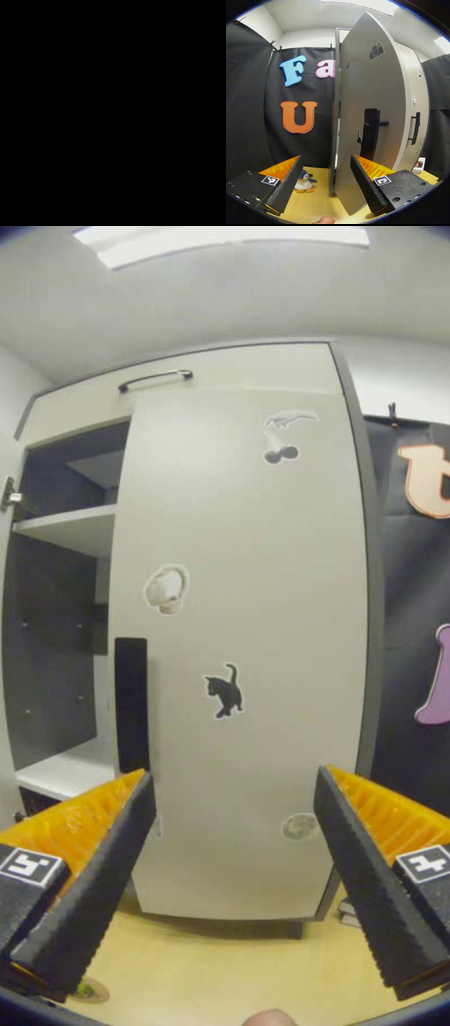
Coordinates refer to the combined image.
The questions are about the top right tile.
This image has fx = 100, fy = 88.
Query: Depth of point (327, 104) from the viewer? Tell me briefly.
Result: I'd say 0.873 m.
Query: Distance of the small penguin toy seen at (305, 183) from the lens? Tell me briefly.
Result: It's about 0.423 m away.
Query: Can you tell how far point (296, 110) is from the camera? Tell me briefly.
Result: About 0.829 m from the camera.
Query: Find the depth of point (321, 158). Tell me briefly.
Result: It's about 0.884 m away.
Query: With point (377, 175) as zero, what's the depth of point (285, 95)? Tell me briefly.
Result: About 0.729 m further away.
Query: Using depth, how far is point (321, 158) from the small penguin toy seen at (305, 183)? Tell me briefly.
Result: About 0.464 m apart.
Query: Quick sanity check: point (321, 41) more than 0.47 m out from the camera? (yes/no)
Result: Yes.
